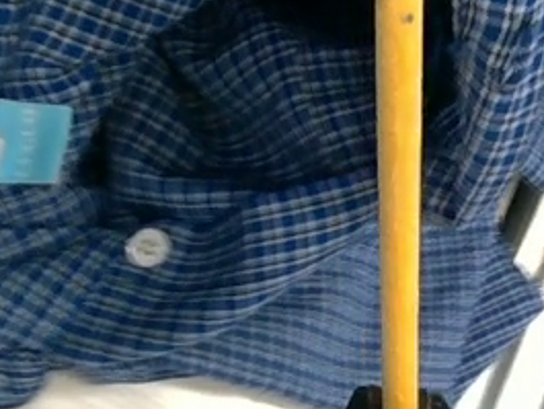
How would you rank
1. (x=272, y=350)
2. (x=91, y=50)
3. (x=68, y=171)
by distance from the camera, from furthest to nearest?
(x=272, y=350) → (x=68, y=171) → (x=91, y=50)

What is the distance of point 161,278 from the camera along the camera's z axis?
0.860 feet

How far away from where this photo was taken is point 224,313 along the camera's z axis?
9.87 inches

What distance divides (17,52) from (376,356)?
0.176m

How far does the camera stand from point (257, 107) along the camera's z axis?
0.270 meters

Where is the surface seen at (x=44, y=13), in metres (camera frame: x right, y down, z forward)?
(-0.055, -0.047, 0.220)

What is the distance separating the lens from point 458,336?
1.091 ft

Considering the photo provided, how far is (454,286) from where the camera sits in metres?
0.337

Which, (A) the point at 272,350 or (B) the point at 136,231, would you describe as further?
(A) the point at 272,350

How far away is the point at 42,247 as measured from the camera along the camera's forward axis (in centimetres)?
25.0

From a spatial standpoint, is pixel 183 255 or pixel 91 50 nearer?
pixel 91 50

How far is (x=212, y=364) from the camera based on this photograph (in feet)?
0.965

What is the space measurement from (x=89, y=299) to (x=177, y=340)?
0.093ft

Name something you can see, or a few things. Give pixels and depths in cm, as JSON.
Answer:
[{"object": "dark blue small-check shirt", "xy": [66, 173], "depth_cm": 26.2}]

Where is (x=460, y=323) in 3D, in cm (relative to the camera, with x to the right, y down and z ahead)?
(8.1, 5.1, 33.4)

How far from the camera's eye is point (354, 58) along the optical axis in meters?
0.258

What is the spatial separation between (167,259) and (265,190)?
3.9 centimetres

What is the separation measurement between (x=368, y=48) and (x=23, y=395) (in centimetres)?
15.1
